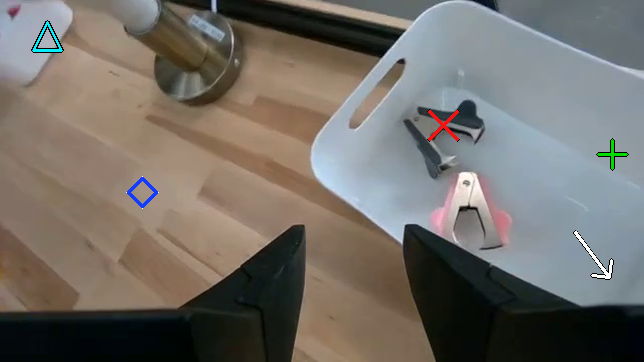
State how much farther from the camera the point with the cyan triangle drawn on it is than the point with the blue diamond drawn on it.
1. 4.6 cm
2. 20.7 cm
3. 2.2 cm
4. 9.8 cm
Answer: 4
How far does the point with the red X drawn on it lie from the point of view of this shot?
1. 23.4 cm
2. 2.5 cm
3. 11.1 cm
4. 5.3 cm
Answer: 1
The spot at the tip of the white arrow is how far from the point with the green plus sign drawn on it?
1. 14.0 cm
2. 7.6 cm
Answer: 2
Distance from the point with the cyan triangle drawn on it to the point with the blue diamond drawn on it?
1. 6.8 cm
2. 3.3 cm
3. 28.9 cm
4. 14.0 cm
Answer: 3
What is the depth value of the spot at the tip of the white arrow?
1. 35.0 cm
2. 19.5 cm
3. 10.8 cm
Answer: 2
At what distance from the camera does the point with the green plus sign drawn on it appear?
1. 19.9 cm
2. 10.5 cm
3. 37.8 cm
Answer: 1
